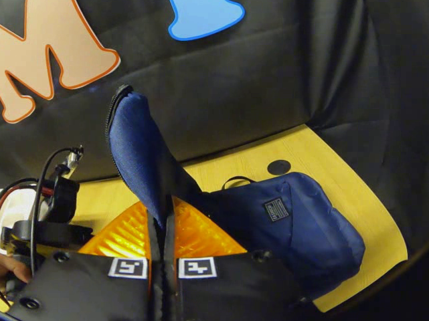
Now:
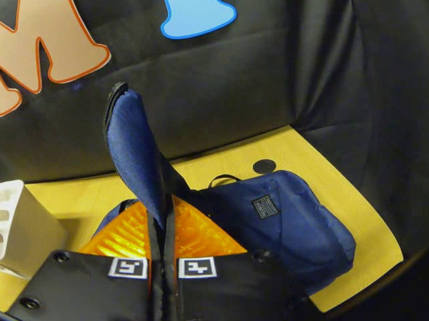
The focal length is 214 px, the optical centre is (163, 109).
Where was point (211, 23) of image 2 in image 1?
[219, 22]
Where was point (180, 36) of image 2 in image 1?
[188, 37]
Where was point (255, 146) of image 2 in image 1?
[270, 147]
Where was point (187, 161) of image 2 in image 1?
[201, 163]
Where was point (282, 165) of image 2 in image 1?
[297, 166]
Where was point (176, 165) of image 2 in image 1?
[188, 167]
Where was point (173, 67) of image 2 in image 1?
[184, 69]
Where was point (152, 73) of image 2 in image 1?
[162, 76]
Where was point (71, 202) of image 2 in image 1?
[86, 204]
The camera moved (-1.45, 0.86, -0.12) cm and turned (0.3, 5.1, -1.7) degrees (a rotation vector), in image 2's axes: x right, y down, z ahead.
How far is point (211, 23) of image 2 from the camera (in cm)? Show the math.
Same point in image 1: (219, 22)
Lens distortion: too large to triangulate
Depth ≈ 40.2 cm
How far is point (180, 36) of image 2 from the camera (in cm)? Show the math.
Same point in image 1: (188, 37)
Lens distortion: too large to triangulate
Depth ≈ 41.0 cm
